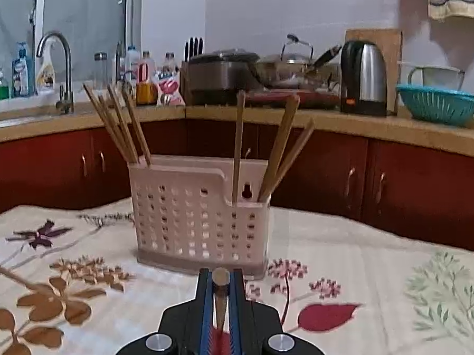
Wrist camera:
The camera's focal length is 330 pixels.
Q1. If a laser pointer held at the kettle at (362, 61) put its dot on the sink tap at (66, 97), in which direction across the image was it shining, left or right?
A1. Left

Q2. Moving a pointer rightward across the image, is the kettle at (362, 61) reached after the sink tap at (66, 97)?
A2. Yes

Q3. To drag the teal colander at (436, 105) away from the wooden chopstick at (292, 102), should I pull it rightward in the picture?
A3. Yes

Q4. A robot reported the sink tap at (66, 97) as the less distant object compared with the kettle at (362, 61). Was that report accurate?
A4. No

